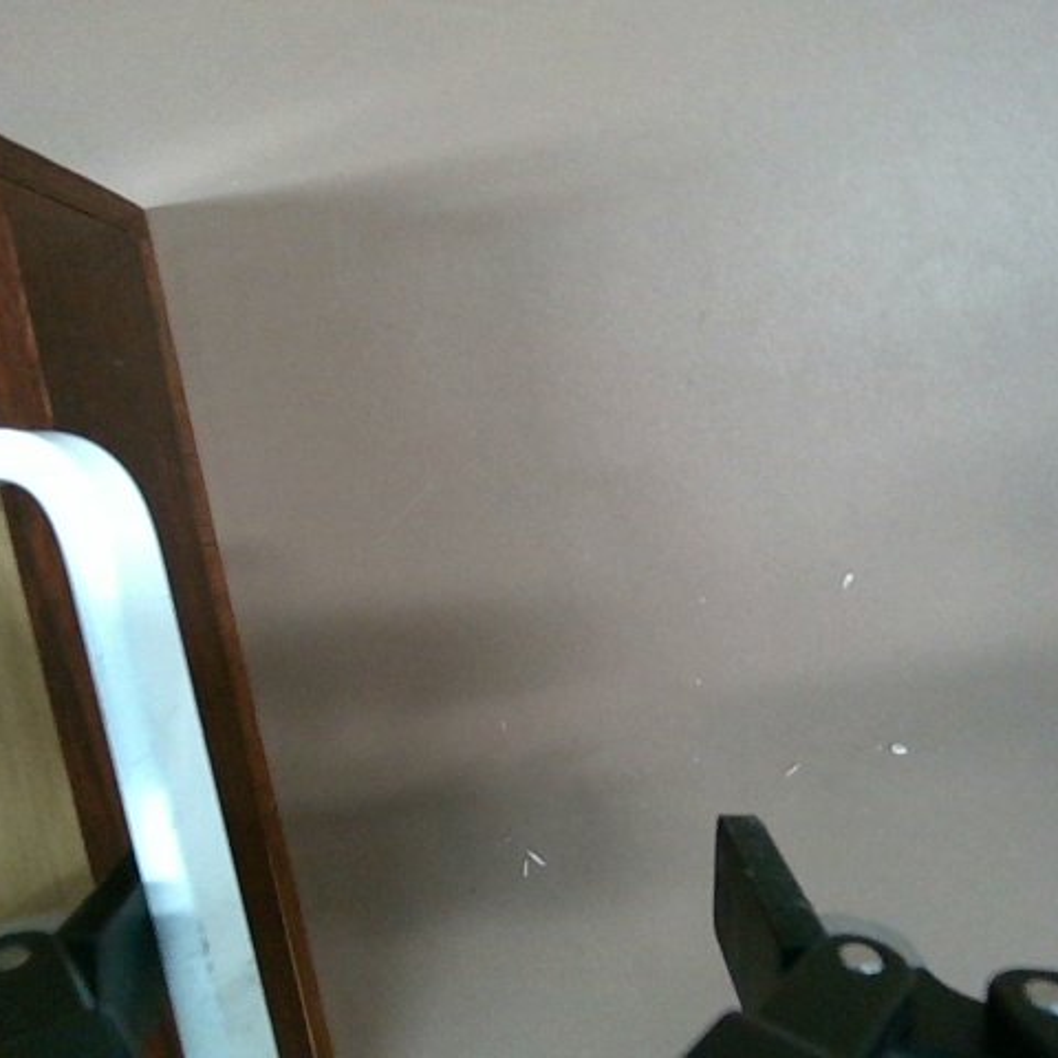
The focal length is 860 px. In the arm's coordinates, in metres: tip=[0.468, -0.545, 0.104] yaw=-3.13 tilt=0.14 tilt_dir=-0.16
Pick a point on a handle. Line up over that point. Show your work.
Handle: pixel (117, 640)
Spot straight below the gripper: (536, 706)
Gap right in the image ≈ -0.036 m
Gap up in the image ≈ 0.052 m
Image right, in the arm's axes = (cos(yaw), sin(yaw)) = (cos(-3.13), sin(-3.13)) = (-1.000, -0.012)
Image up, in the arm's axes = (-sin(yaw), cos(yaw)) = (0.012, -1.000)
Move = gap right · image right + gap up · image up = -0.036 · (-1.000, -0.012) + 0.052 · (0.012, -1.000) = (0.037, -0.052) m
New position = tip + move = (0.468, -0.545) + (0.037, -0.052) = (0.505, -0.597) m
Length of the move = √(0.037² + (-0.052)²) = 0.064 m
Lined up to begin with (within 0.02 m)? 0.064 ≥ 0.02, so no
